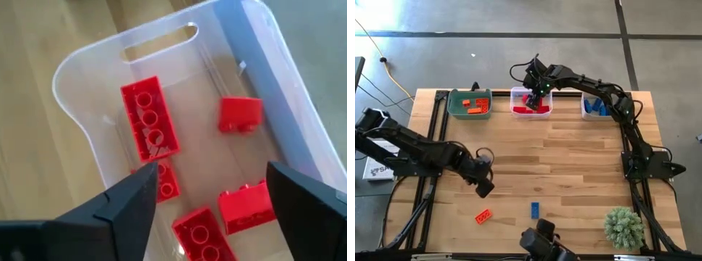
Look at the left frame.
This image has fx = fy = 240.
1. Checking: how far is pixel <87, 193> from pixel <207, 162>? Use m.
~0.107 m
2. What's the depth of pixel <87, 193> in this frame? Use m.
~0.209 m
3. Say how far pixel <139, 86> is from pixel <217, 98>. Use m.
~0.069 m
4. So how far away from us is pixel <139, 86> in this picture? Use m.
~0.192 m
